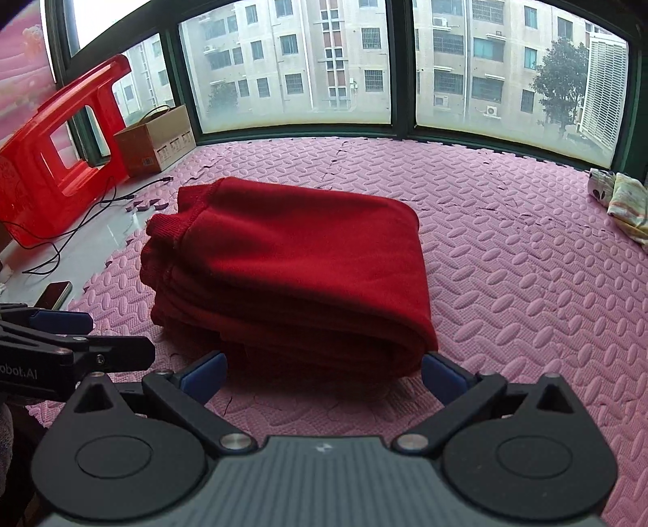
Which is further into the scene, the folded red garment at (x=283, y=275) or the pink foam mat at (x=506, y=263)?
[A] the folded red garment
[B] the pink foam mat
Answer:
B
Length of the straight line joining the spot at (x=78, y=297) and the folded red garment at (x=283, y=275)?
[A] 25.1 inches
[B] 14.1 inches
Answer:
B
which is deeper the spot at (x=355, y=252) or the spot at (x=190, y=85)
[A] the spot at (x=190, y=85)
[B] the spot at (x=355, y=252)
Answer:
A
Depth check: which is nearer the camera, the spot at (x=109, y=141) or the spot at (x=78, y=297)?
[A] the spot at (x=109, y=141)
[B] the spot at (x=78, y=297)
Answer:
B
